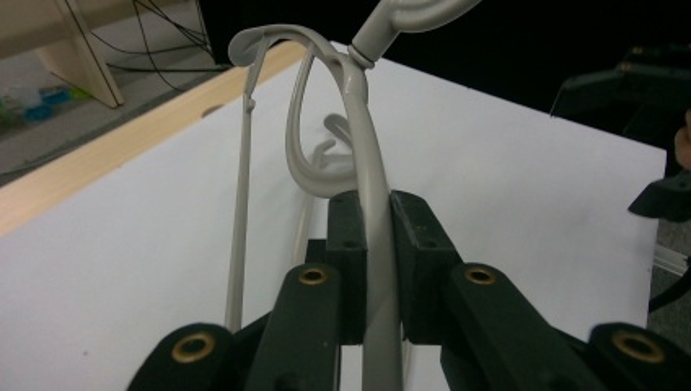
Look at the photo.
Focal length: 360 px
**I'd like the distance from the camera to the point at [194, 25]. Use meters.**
1.787 m or so.

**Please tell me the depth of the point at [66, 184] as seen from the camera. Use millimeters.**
Looks like 390 mm.

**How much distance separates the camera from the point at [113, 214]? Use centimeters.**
34.3 cm, roughly.

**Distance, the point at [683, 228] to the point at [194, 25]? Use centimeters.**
That's roughly 227.6 cm.

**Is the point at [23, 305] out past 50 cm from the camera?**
no

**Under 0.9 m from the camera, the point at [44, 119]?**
no

